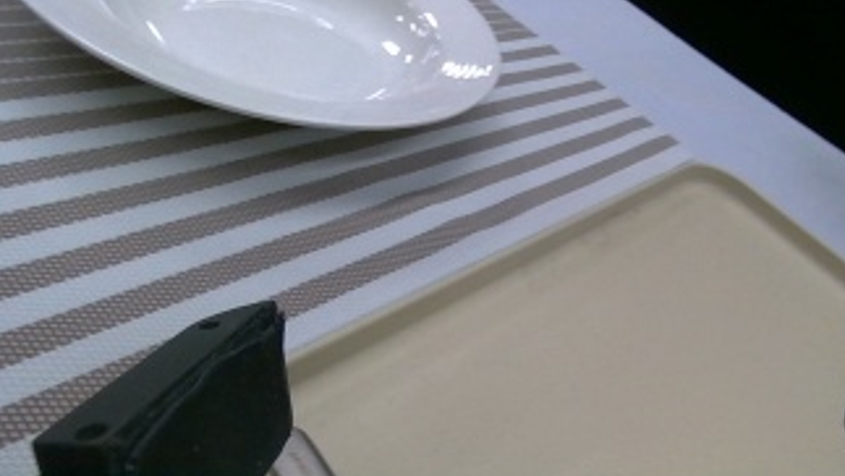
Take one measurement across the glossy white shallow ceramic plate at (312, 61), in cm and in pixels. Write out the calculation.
Actual size ≈ 17.0 cm
Edges: (108, 62), (498, 62)
Size in pixels = 498 - 108 = 390 px
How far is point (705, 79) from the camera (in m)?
0.497
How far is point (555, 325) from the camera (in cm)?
22.9
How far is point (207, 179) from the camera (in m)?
0.218
